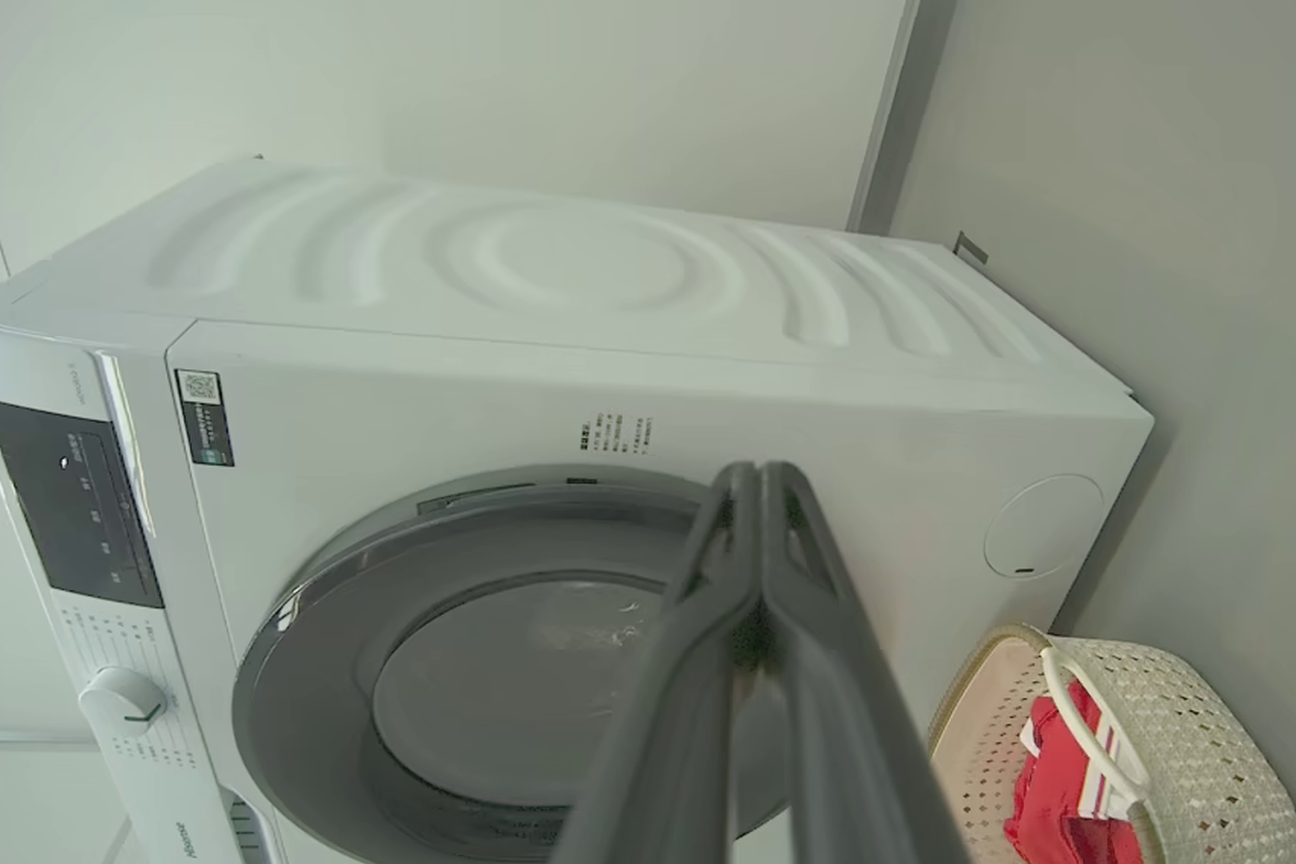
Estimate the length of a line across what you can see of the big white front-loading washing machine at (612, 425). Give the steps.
Actual size: about 85.0 cm
Edge pixels: (63, 655), (979, 273)
Size in the image = sqrt((979 - 63)^2 + (655 - 273)^2) = 992 px
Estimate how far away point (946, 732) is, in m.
0.618
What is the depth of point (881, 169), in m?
1.080
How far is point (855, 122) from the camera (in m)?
0.994
